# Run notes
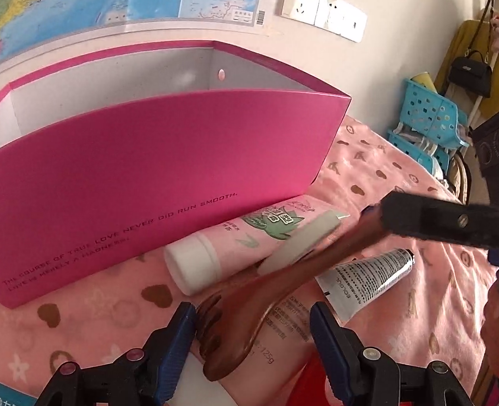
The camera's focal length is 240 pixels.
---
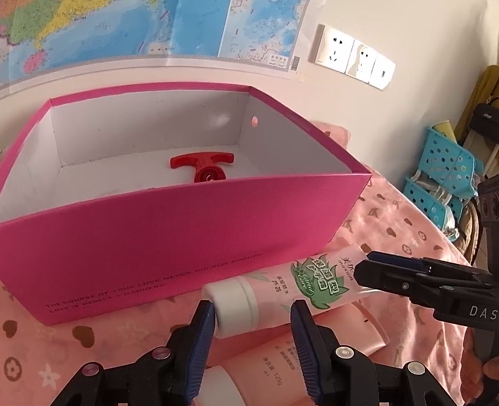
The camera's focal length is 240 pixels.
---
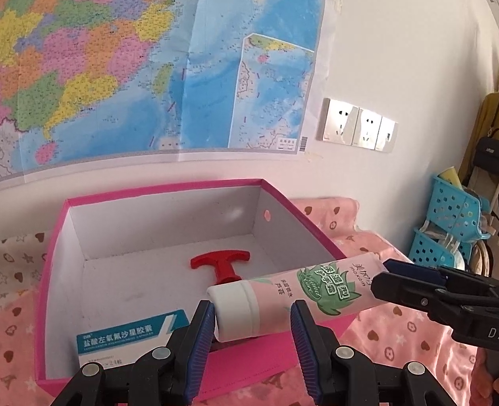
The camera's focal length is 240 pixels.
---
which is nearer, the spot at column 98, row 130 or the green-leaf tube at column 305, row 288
The green-leaf tube at column 305, row 288.
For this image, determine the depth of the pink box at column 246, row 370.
165 millimetres.
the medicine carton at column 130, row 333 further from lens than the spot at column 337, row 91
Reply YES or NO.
NO.
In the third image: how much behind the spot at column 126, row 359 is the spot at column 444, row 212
503 millimetres.
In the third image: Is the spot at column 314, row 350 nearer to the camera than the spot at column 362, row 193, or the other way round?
The spot at column 314, row 350.
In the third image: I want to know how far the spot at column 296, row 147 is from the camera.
427 millimetres.
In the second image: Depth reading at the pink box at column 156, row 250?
138 millimetres.
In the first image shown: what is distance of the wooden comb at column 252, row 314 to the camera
96 millimetres.
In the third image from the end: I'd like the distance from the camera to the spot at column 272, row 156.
168 millimetres.
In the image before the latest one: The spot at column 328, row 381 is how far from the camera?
59 millimetres.
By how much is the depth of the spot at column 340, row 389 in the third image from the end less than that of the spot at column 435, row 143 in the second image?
598 millimetres.
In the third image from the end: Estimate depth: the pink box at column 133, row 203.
124 millimetres.
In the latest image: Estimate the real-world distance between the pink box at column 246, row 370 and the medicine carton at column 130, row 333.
111 millimetres.
